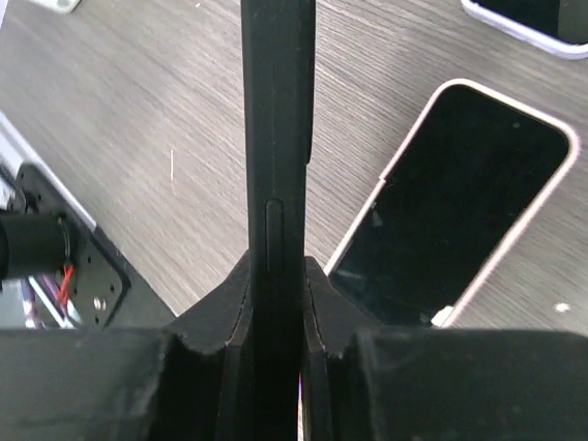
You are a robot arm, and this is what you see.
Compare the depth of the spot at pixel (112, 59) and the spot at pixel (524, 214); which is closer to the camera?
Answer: the spot at pixel (524, 214)
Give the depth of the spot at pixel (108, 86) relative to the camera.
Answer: 36.4 cm
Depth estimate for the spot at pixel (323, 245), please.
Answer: 26.4 cm
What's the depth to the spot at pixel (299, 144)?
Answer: 7.6 cm
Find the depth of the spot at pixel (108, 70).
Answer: 36.3 cm
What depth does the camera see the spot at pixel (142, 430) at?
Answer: 3.4 cm
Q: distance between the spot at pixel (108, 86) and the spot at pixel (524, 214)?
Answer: 34.9 cm
